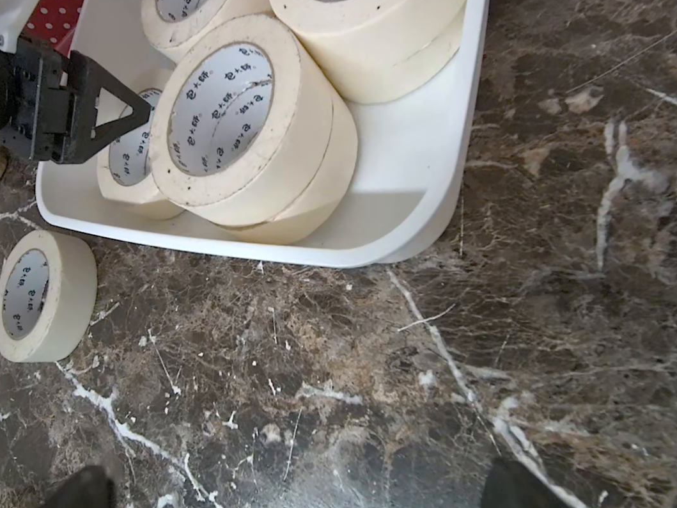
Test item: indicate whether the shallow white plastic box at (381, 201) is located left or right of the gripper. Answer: right
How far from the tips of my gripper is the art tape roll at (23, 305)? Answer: 44.8 cm
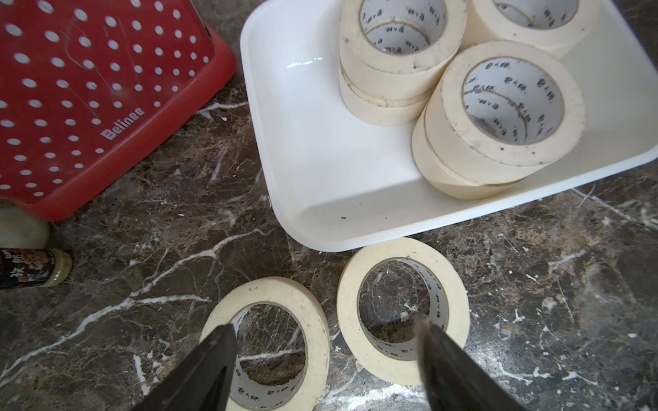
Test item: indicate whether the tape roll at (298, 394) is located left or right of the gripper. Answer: left
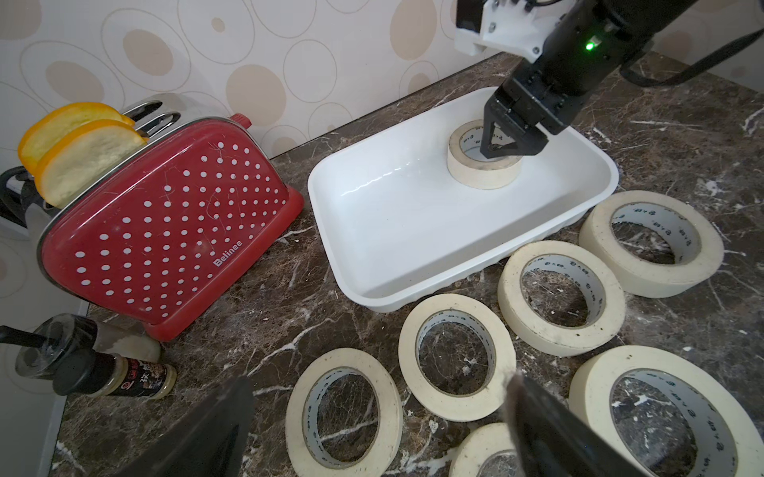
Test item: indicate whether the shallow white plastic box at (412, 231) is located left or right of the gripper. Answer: right
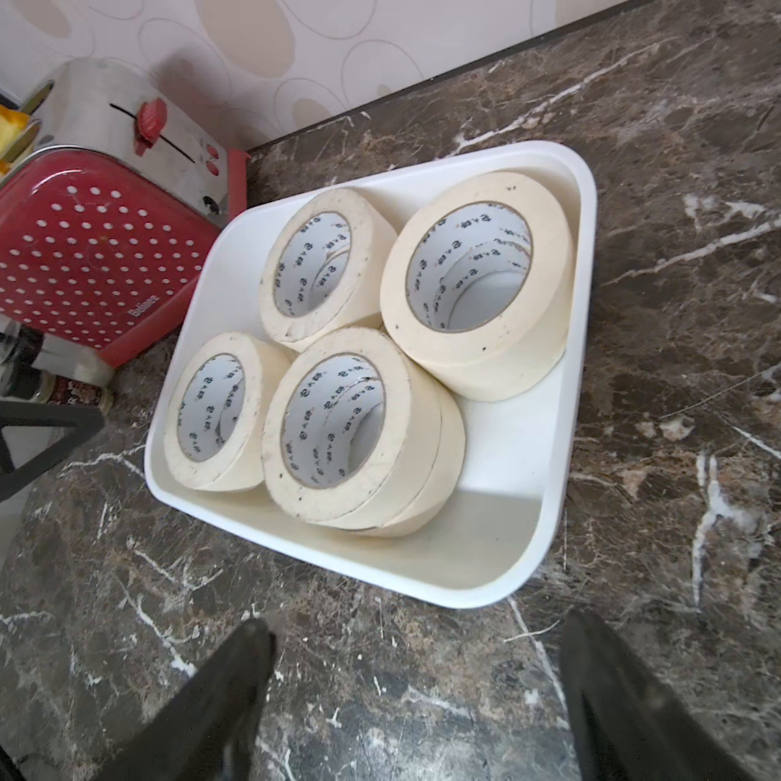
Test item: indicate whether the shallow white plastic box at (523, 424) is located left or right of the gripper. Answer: right
